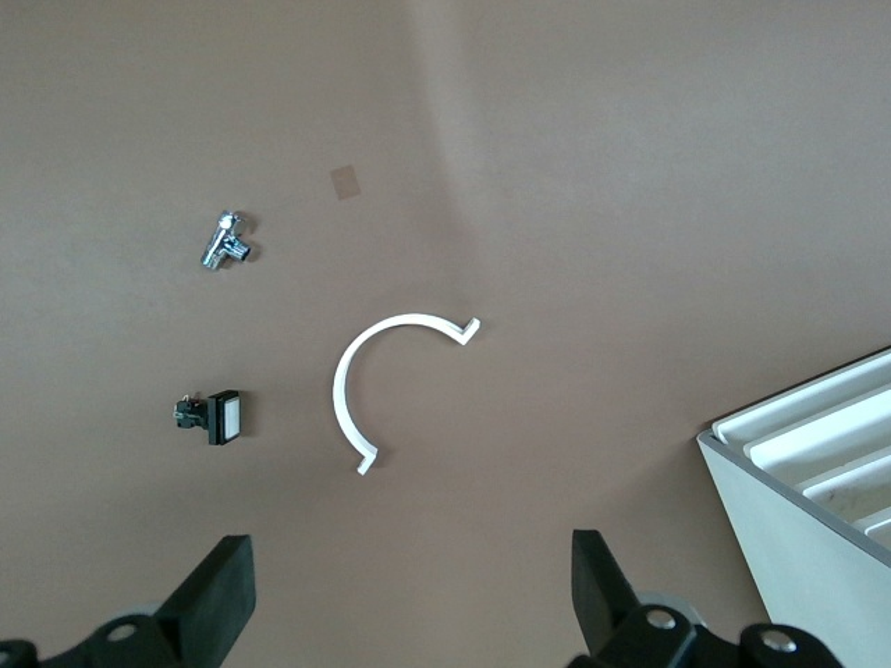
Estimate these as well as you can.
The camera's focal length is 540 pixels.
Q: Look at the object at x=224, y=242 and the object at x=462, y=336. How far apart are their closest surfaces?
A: ~13.6 centimeters.
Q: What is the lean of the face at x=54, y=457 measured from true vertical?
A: ~90°.
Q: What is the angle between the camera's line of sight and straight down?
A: ~7°.
